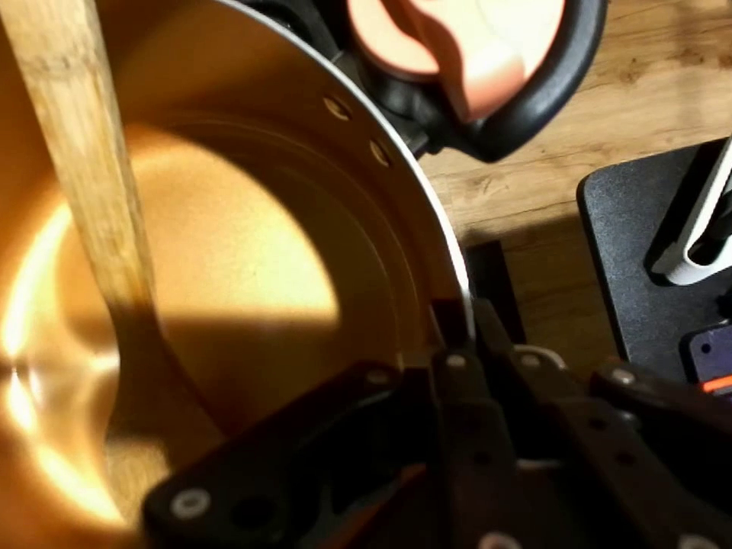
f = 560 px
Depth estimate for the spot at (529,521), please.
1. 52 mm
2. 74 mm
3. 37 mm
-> 2
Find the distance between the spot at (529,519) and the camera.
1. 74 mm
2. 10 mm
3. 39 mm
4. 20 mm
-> 1
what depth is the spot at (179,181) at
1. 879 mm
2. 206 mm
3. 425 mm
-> 2
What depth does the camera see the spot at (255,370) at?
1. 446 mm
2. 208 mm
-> 2
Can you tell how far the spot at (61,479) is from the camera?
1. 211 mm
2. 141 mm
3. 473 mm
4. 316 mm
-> 1
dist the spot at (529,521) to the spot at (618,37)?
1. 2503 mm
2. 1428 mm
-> 2
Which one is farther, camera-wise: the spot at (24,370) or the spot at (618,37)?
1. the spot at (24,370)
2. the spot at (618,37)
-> 2
